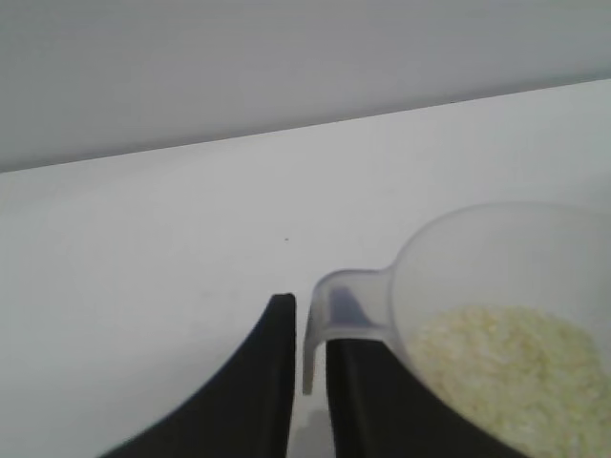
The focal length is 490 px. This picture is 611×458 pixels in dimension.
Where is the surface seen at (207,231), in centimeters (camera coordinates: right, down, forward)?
(-5.3, 0.7, 25.1)

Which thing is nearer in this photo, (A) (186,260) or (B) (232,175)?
(A) (186,260)

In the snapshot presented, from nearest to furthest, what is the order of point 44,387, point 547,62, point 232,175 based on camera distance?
point 44,387 < point 232,175 < point 547,62

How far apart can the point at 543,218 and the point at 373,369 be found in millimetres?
193

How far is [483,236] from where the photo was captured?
0.24 m

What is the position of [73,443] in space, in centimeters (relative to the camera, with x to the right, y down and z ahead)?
(-7.8, 7.4, 16.3)

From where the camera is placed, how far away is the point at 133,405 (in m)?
0.17

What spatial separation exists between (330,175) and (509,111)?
143mm

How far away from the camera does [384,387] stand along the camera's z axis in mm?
78

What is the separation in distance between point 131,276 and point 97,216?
58mm

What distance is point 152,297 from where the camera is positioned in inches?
8.51

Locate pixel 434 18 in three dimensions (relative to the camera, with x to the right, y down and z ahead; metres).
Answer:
(0.082, -0.132, 0.330)

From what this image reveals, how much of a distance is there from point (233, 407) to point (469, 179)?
0.763 feet

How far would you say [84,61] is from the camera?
0.30 m

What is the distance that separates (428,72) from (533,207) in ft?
0.47

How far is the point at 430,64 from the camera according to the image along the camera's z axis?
13.74 inches

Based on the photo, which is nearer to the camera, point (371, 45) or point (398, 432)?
point (398, 432)

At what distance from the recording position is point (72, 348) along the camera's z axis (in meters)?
0.20

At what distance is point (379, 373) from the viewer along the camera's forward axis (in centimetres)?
8.3

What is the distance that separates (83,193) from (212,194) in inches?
2.99

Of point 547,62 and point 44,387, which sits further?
point 547,62

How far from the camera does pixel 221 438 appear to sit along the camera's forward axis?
6.3 cm

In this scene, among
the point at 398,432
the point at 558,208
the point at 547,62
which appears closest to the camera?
the point at 398,432
